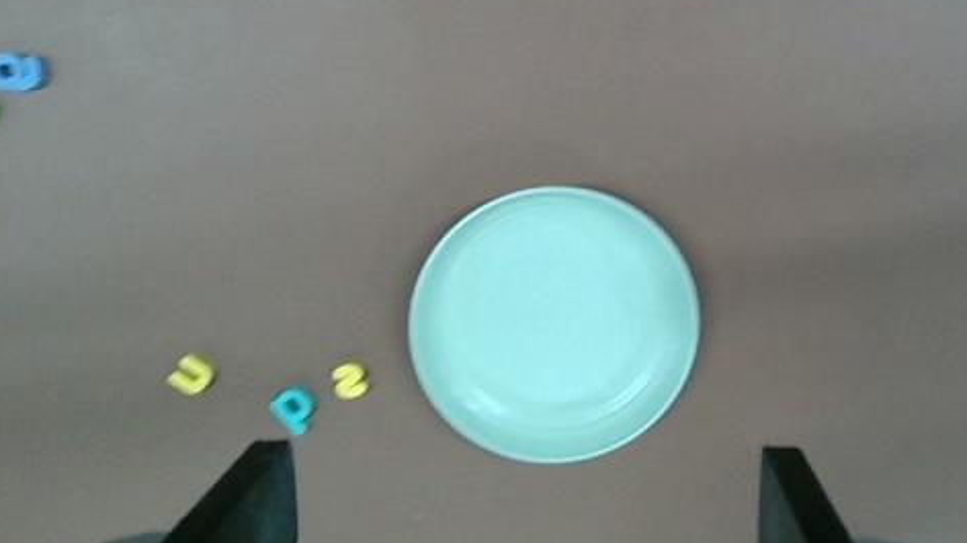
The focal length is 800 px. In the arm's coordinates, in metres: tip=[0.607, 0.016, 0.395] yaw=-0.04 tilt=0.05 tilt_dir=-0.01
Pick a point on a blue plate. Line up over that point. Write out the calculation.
Blue plate: pixel (556, 310)
Going straight down, the gripper lands at: (537, 199)
Gap right in the picture ≈ 0.012 m
Gap up in the picture ≈ -0.083 m
Picture right, in the arm's axes = (cos(yaw), sin(yaw)) = (cos(-0.04), sin(-0.04)) = (0.999, -0.040)
Picture up, in the arm's axes = (-sin(yaw), cos(yaw)) = (0.040, 0.999)
Move = gap right × picture right + gap up × picture up = 0.012 × (0.999, -0.040) + (-0.083) × (0.040, 0.999) = (0.009, -0.083) m
New position = tip + move = (0.607, 0.016) + (0.009, -0.083) = (0.616, -0.067) m
Length of the move = √(0.009² + (-0.083)²) = 0.083 m
Lined up already (within 0.02 m)? 0.083 ≥ 0.02, so no
